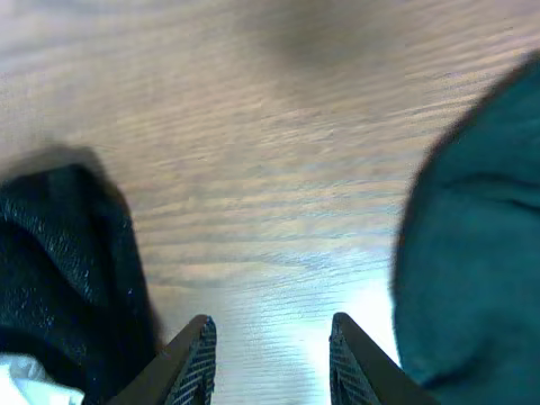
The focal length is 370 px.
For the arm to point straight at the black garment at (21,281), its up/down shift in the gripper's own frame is 8cm down.
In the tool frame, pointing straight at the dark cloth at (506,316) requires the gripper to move down.
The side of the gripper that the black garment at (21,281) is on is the left.
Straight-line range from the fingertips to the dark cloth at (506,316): 21cm.
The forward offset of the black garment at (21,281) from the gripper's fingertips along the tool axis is 12cm.
